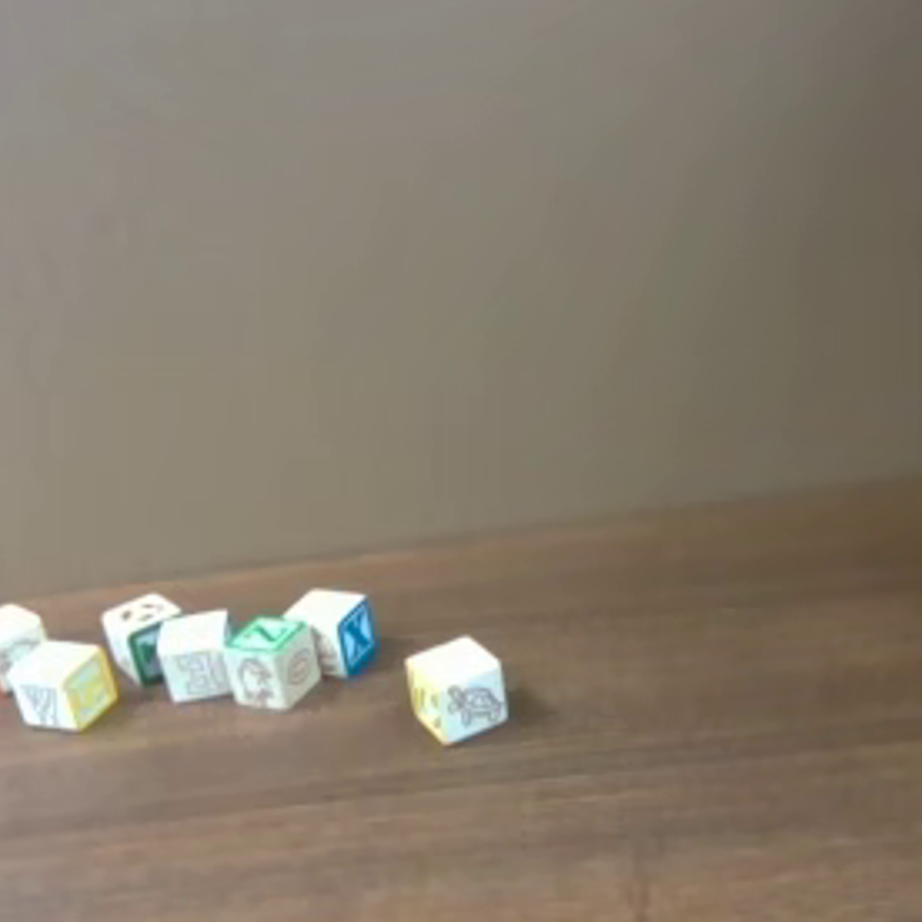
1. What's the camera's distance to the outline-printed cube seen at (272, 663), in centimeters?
Looks like 48.2 cm.
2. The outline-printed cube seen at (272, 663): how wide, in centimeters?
About 3.9 cm.
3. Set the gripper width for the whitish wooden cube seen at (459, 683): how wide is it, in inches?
Around 1.6 in across.
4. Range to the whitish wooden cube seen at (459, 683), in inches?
17.5 in, roughly.
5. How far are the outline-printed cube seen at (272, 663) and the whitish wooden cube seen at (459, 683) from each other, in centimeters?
Approximately 9.2 cm.
